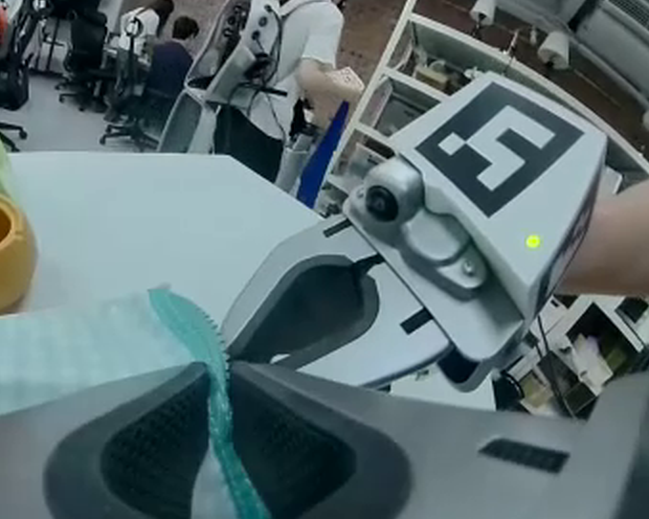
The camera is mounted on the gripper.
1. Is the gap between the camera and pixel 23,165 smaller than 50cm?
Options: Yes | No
Yes
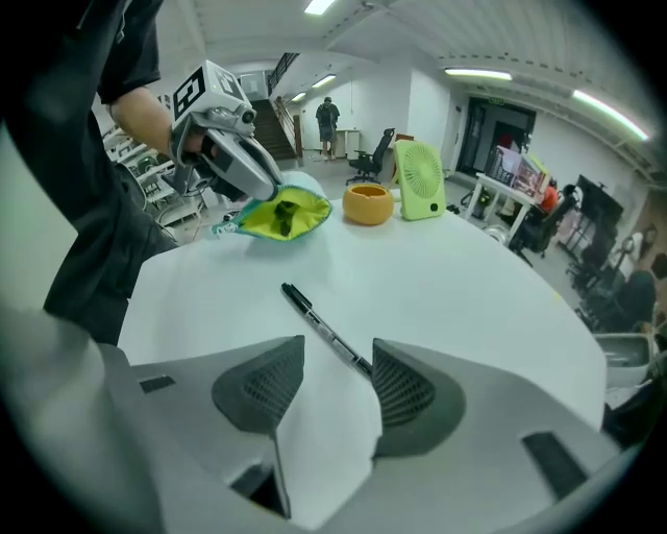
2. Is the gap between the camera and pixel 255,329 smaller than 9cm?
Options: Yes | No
No
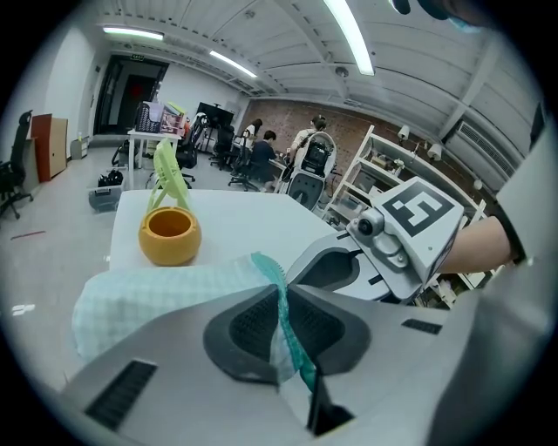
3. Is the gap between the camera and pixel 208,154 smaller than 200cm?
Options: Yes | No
No
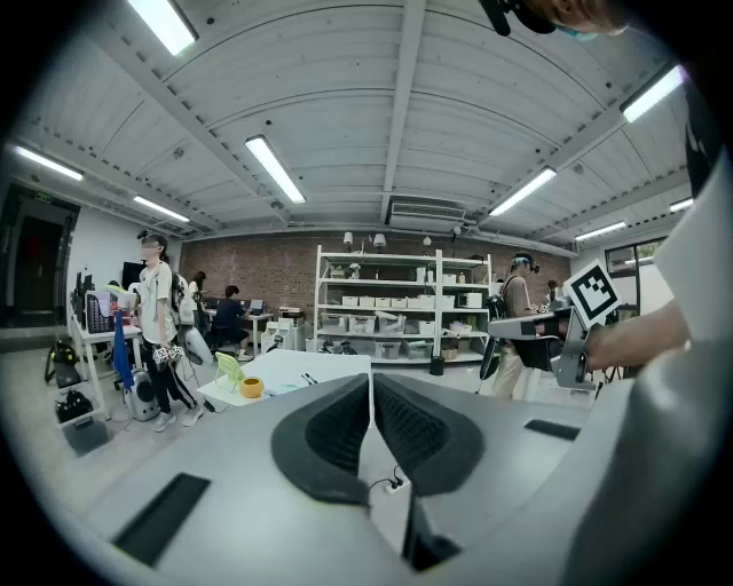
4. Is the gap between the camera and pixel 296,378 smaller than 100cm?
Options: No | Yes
Yes
